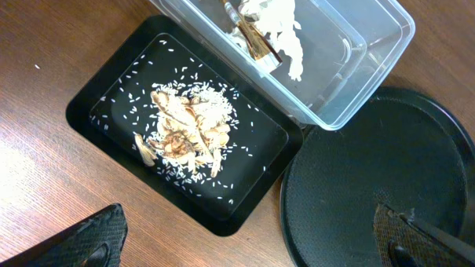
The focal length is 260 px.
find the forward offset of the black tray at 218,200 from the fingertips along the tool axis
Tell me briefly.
Something like 21.9 centimetres.
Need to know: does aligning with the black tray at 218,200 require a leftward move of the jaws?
Yes.
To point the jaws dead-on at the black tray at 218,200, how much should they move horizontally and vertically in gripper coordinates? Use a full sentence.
Move the gripper 4.9 centimetres to the left and 19.2 centimetres down.
